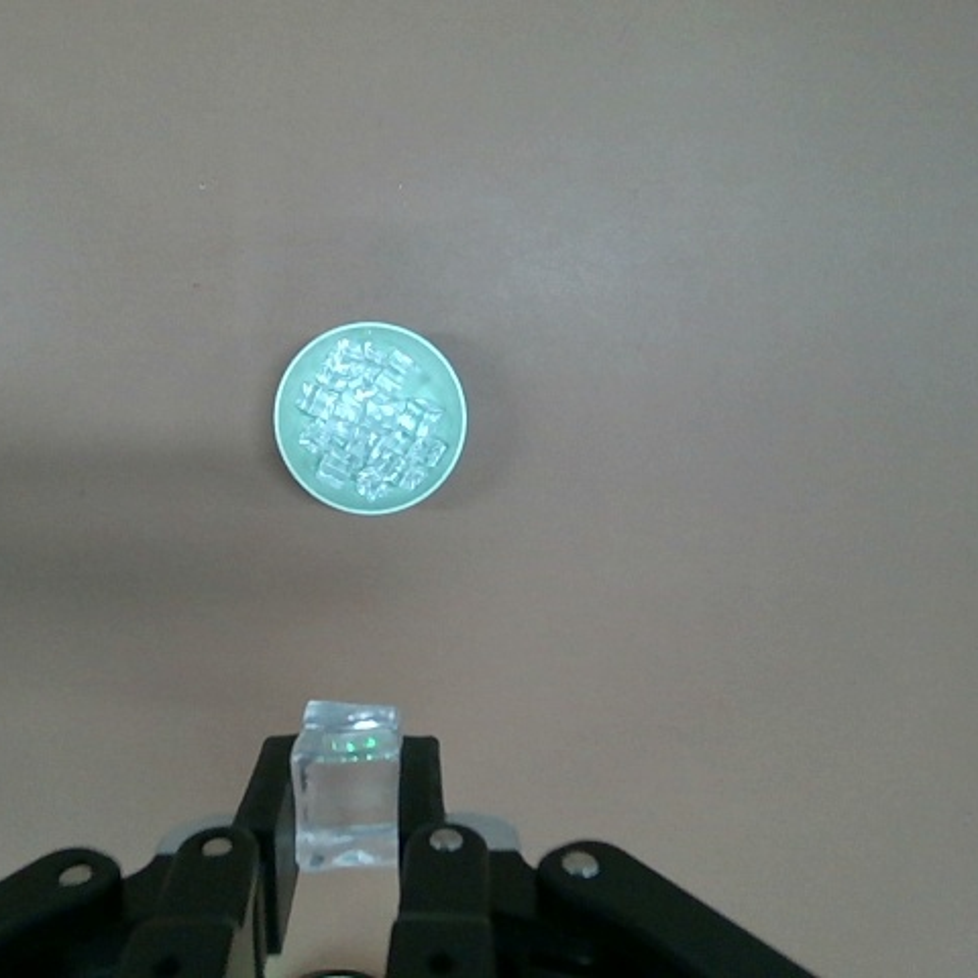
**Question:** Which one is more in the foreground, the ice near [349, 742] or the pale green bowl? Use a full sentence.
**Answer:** Depth-wise, of the ice near [349, 742] and the pale green bowl, the nearer is the ice.

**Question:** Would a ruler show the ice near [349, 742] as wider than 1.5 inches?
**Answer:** No

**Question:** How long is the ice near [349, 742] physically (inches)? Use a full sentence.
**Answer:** The physical length of the ice near [349, 742] comes to roughly 1.3 inches.

